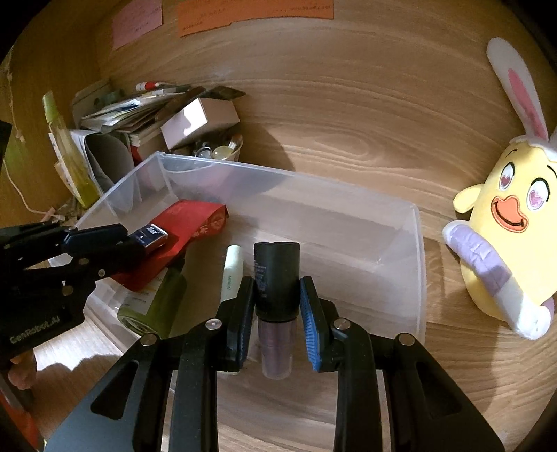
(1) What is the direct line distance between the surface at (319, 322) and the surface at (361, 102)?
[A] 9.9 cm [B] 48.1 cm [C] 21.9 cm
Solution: C
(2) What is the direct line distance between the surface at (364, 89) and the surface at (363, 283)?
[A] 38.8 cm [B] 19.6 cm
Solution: B
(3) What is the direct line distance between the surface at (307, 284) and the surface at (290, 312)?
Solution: 1.8 cm
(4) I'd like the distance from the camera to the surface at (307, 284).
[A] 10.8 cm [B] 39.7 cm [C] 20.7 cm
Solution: A
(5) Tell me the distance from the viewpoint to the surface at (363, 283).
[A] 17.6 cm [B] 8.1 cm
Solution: A
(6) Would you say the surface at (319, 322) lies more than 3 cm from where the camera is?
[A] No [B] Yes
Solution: B
